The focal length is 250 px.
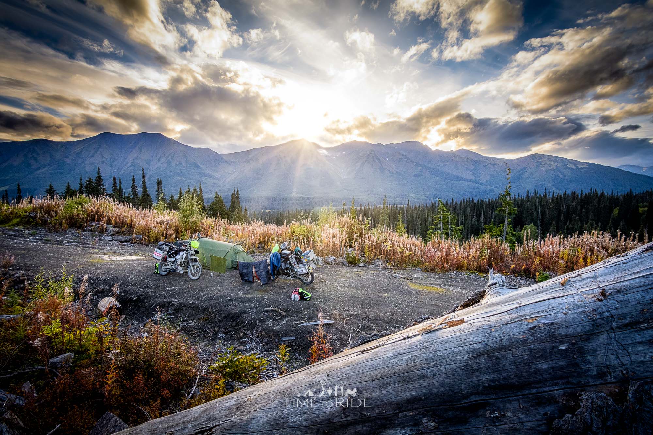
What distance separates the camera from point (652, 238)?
9023 millimetres

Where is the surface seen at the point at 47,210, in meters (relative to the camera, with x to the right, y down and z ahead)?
(-16.29, -0.40, 14.66)

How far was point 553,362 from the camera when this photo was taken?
136cm

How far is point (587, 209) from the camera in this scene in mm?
78875

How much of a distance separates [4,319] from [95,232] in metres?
12.2

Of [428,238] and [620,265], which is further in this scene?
[428,238]

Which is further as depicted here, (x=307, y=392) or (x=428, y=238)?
(x=428, y=238)

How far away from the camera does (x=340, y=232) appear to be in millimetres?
13969

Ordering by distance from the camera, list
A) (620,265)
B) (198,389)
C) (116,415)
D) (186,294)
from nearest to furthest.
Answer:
(620,265) → (116,415) → (198,389) → (186,294)

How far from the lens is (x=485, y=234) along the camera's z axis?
1373 cm

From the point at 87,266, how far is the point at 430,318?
10.1 m

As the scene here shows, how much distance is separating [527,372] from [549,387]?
107 millimetres

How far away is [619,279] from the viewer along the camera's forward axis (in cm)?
153

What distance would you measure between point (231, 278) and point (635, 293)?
8310 millimetres

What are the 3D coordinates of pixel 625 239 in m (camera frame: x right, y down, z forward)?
(13.30, 0.96, 11.20)

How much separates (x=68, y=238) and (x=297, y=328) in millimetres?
13518

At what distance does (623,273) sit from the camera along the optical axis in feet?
5.13

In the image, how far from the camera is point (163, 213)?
1722 centimetres

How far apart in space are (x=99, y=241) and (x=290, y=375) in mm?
14709

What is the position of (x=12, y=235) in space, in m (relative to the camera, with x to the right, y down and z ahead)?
(-14.09, 0.81, 11.29)

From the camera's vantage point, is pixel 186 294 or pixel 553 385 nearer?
pixel 553 385

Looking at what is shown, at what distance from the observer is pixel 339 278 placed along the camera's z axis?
878 centimetres

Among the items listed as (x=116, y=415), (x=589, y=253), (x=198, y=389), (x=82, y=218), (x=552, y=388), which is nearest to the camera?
(x=552, y=388)
